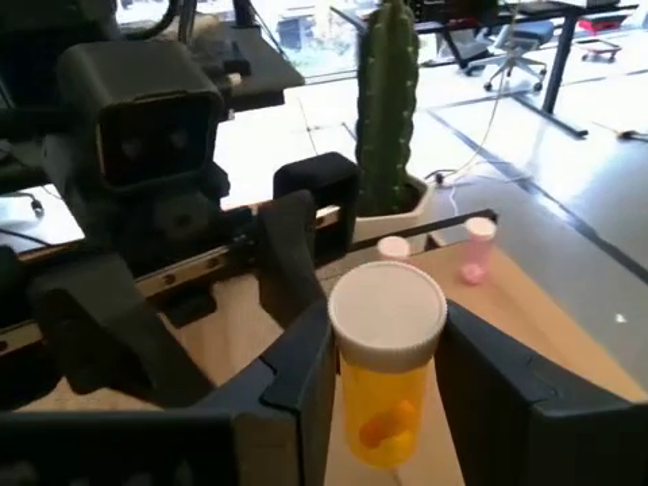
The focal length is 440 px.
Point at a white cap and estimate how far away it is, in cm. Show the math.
Pixel: (386, 301)
Opposite edges: (330, 316), (446, 316)
Apparent size = 446 − 330 = 116 px
Physical size ≈ 2.5 cm
Depth = focal length × physical size / apparent size = 440 × 2.5 / 116 = 9.5 cm
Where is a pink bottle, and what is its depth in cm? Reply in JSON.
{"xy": [479, 227], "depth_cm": 38.4}
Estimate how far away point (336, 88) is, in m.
3.402
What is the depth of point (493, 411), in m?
0.070
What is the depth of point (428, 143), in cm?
280.4
